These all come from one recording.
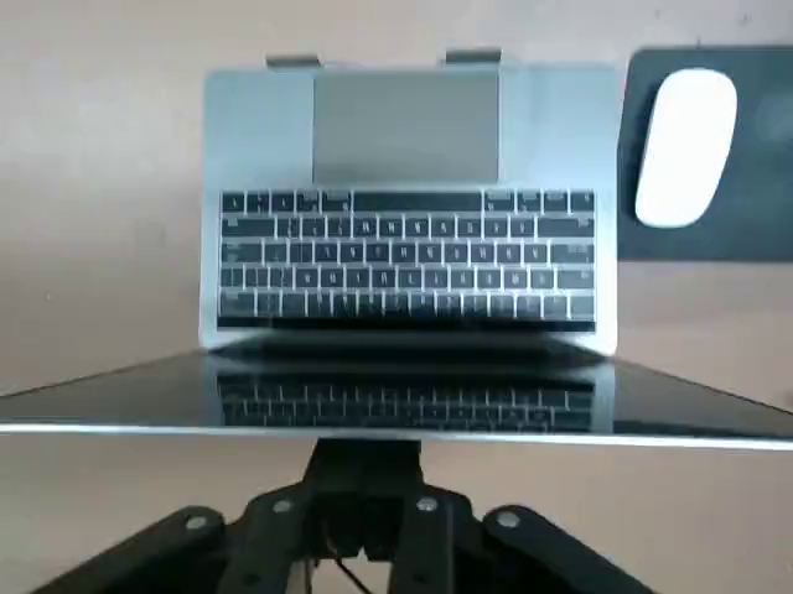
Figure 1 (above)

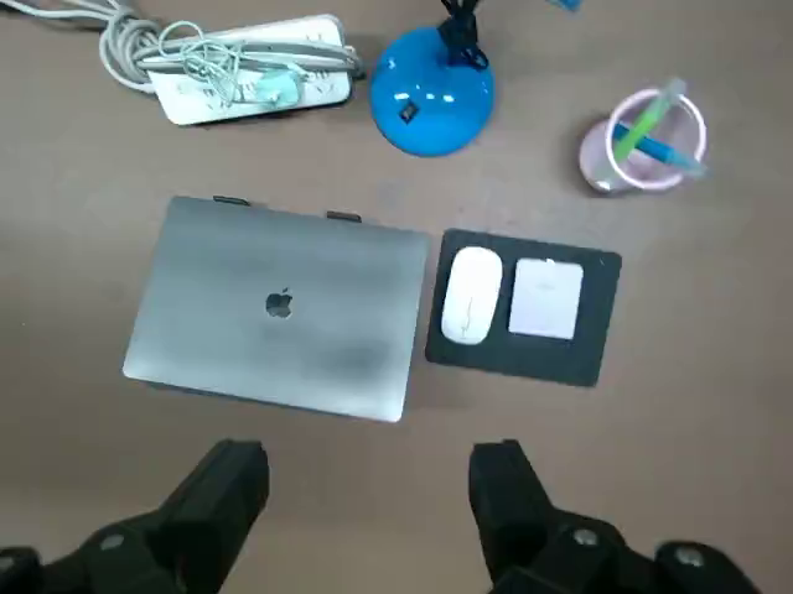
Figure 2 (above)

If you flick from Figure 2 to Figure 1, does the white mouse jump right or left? Right.
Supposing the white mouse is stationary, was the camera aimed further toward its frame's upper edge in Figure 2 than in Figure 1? Yes.
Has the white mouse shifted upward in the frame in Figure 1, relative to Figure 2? Yes.
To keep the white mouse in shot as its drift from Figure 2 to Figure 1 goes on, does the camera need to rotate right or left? Right.
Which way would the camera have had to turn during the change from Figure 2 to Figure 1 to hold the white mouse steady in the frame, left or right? Right.
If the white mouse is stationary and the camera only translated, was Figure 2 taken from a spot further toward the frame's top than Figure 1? Yes.
